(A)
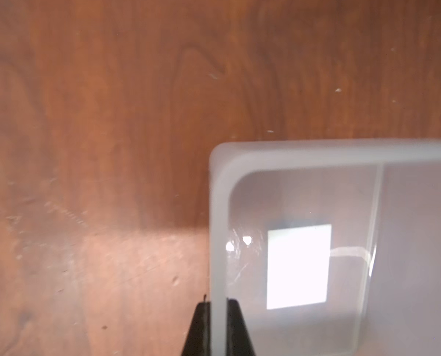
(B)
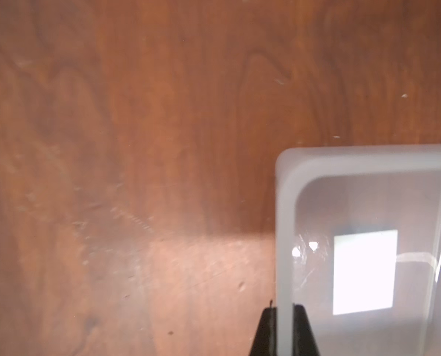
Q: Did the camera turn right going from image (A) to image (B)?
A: No.
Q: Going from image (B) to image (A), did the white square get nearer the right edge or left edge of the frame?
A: Left edge.
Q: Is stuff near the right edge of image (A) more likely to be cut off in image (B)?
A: Yes.
